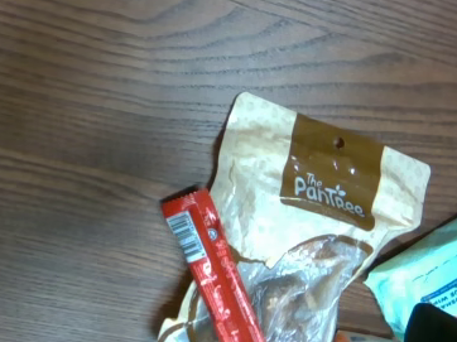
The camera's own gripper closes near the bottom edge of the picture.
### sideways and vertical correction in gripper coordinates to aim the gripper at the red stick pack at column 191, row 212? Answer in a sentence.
Move the gripper 0.8 cm to the right and 6.4 cm down.

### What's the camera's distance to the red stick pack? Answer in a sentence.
It's roughly 26.9 cm from the lens.

